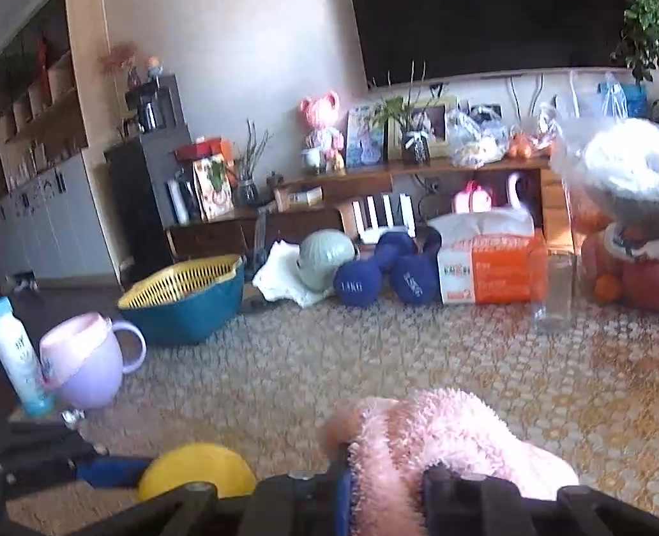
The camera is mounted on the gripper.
From the camera's point of view, is point (423, 420) or point (537, 73) farther away? Point (537, 73) is farther.
Give me the depth of point (216, 427). It's about 16.7 inches away.
Camera distance of point (654, 390)? Close to 12.7 inches.
Say the depth of point (529, 518). Its depth is about 2.6 inches.
Is point (172, 249) farther from the camera than point (87, 271), or is it the other way around? Point (87, 271).
What's the length of the vector from point (529, 518) to point (172, 249)? ~109.7 inches
